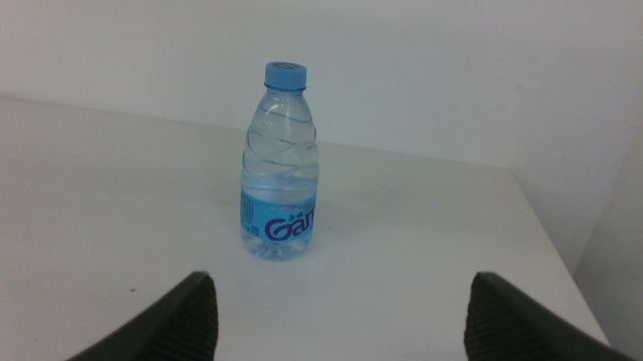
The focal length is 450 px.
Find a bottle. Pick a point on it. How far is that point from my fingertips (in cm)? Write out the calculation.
Where the fingertips would meet: pixel (346, 301), depth ~ 11.9 cm
Bottle: pixel (281, 164), depth ~ 36.6 cm
Ahead = object depth - fingertip depth = 36.6 - 11.9 = 24.7 cm
Right of the fingertips ~ -3.8 cm
Down from the fingertips ~ -4.4 cm
Straight-line distance = sqrt(ahead**2 + right**2 + down**2) = sqrt(24.7**2 + (-3.8)**2 + (-4.4)**2) = 25.4 cm
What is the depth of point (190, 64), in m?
0.638
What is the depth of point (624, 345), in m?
0.572
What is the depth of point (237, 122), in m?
0.673
